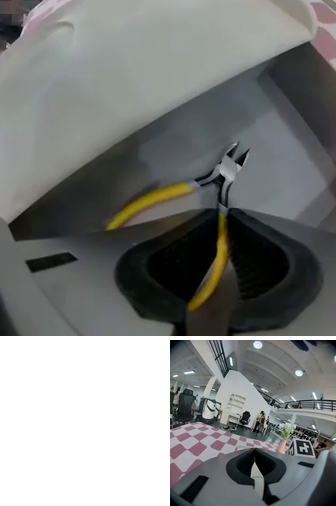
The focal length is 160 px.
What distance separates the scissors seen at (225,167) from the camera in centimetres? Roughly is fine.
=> ~11 centimetres
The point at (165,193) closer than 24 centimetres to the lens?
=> Yes
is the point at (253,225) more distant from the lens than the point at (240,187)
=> No
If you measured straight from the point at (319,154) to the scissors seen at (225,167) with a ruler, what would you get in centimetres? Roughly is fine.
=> ~9 centimetres
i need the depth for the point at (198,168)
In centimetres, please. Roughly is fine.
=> ~12 centimetres
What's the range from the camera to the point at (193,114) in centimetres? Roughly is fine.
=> ~13 centimetres
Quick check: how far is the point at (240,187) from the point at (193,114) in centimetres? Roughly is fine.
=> ~7 centimetres
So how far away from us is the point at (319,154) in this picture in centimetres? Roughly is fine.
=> ~10 centimetres
